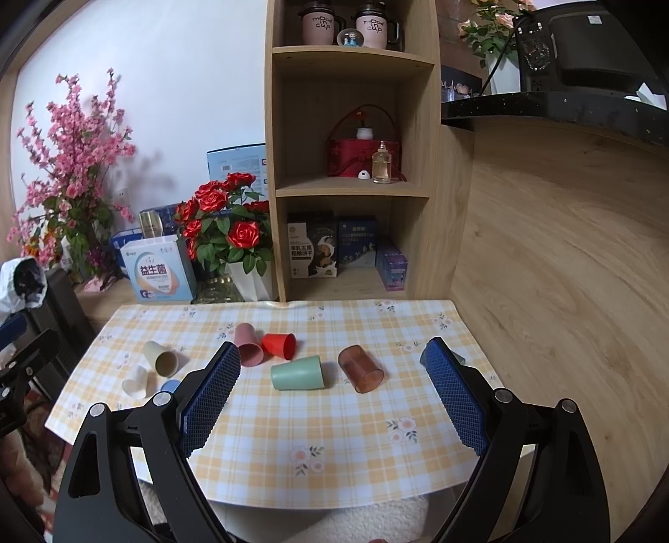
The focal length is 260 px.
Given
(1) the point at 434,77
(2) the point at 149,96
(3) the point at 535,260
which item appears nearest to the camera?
(3) the point at 535,260

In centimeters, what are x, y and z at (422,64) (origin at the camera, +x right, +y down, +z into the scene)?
(23.6, -55.0, 46.4)

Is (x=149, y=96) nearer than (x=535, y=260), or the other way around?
(x=535, y=260)

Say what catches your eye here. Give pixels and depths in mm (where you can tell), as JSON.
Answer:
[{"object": "wooden wall panel", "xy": [564, 292]}, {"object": "brown translucent cup", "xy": [360, 368], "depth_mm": 496}]

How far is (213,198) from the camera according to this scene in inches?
21.71

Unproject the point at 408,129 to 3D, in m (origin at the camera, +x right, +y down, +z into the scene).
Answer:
(0.251, -0.480, 0.709)

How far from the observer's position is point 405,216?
2.746ft

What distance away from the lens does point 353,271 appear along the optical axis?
3.361 ft

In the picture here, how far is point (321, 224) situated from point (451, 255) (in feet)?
1.46

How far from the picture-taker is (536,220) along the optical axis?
1.276 feet

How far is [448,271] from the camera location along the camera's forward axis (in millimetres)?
759

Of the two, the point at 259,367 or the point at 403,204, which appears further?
the point at 403,204

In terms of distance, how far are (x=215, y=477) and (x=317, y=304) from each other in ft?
1.83

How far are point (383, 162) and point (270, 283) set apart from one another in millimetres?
491

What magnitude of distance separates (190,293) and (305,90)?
845 mm

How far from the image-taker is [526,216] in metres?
0.42

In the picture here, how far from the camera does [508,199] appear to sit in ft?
1.54

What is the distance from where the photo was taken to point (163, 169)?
0.86 m
